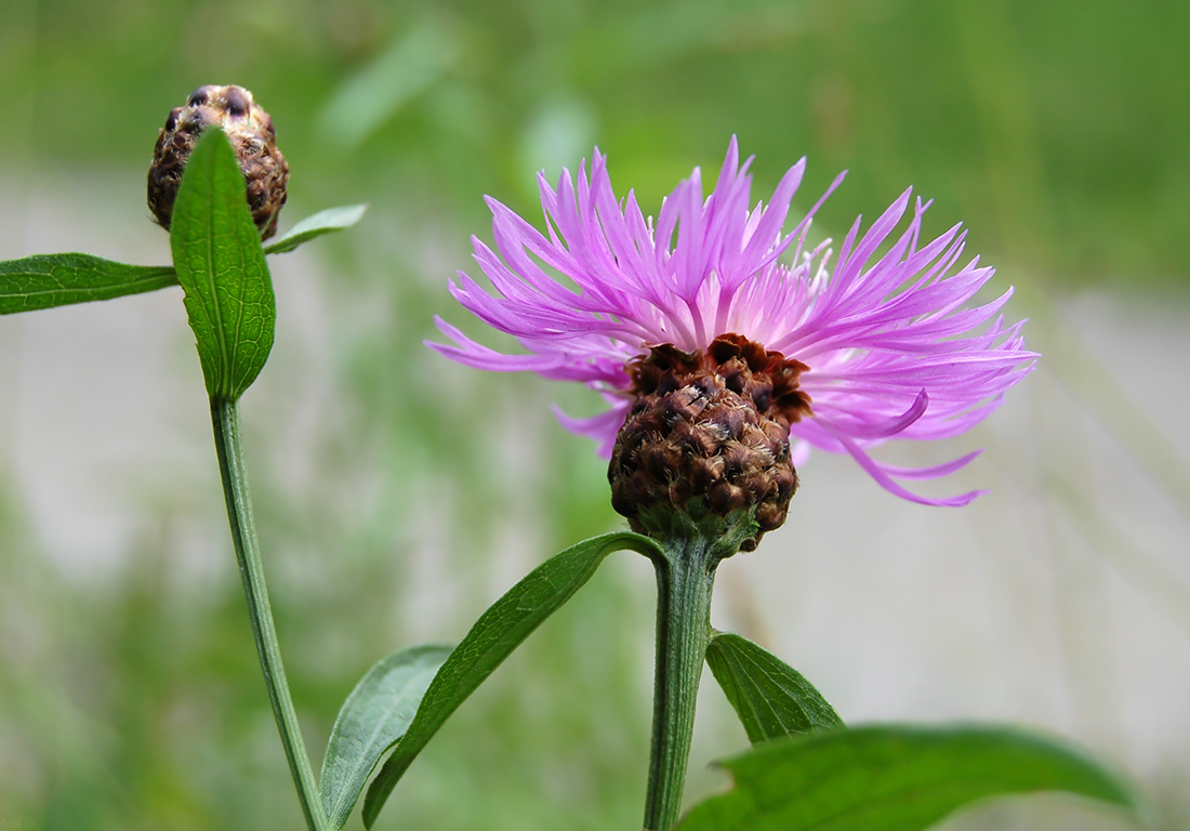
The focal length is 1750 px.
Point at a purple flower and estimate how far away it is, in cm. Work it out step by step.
Pixel: (744, 286)
Endpoints: (477, 258), (1034, 357)
Apparent size = √((1034 − 477)² + (357 − 258)²) = 566 px
Real size ≈ 4.4 cm
Depth = focal length × real size ÷ apparent size = 1750 × 4.4 ÷ 566 = 13.6 cm
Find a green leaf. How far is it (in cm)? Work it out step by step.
Pixel: (497, 645)
Endpoints: (364, 817), (622, 531)
Apparent size = √((622 − 364)² + (817 − 531)²) = 385 px
Real size ≈ 2.6 cm
Depth = focal length × real size ÷ apparent size = 1750 × 2.6 ÷ 385 = 11.8 cm
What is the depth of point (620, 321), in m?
0.139
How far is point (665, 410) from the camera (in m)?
0.132
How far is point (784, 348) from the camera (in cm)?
14.0
